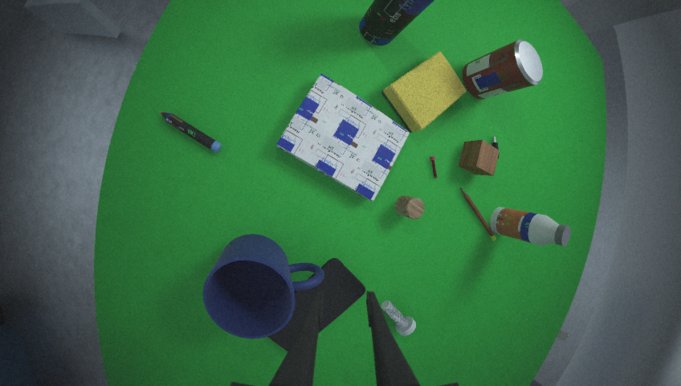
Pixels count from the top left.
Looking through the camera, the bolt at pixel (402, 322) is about 34.8 centimetres away.
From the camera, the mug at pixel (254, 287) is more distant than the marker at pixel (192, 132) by 4.2 centimetres.
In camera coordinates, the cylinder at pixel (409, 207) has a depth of 31.8 centimetres.
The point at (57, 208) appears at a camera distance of 81.1 centimetres.
